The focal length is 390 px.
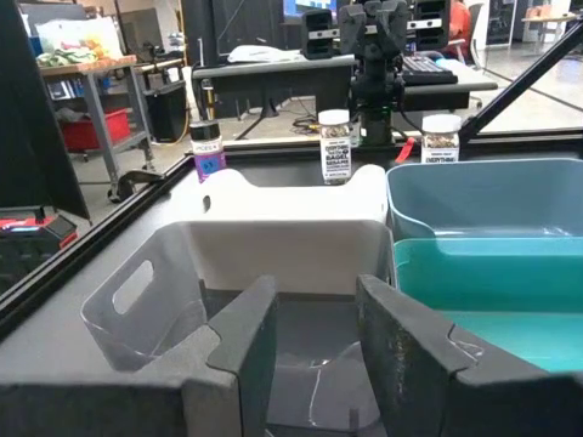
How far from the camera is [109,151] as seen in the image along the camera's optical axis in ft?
9.488

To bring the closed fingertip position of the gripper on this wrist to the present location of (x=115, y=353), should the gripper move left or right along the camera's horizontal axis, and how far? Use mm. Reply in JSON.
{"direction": "left", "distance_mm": 124}

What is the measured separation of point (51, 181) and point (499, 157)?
291.2 cm

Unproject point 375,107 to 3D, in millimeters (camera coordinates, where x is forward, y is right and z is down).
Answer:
(691, 147, -194)

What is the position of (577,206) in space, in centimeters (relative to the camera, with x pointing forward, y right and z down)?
(39.9, 28.7, -1.2)

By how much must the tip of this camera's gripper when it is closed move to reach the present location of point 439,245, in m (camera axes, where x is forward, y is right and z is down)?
(0.198, 0.107, 0.001)

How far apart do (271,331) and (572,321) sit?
1.036 ft

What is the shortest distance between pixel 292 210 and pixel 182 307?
173mm

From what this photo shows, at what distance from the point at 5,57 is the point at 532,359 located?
3.070 metres

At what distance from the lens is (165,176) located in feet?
2.253

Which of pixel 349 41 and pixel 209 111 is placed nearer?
pixel 349 41

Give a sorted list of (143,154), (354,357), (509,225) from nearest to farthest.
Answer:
1. (354,357)
2. (509,225)
3. (143,154)

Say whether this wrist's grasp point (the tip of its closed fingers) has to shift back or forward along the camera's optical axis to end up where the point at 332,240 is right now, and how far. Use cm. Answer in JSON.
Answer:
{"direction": "forward", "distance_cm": 22.2}

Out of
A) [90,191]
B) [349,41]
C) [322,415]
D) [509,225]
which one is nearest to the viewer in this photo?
[322,415]

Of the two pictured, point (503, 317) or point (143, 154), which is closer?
point (503, 317)

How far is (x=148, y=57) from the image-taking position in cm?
529.5

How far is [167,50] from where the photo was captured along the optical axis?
5.552 m

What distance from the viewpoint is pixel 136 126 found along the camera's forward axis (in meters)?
3.417

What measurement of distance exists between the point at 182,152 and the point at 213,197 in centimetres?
384.6

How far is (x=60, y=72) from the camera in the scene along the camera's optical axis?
2599mm

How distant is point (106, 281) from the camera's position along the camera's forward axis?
270 mm

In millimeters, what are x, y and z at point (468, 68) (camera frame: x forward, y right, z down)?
(1190, 529, -450)

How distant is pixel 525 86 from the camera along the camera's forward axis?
644 millimetres

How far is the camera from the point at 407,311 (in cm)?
8.1

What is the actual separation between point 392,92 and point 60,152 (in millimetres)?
2539

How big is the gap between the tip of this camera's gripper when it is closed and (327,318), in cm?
23.8
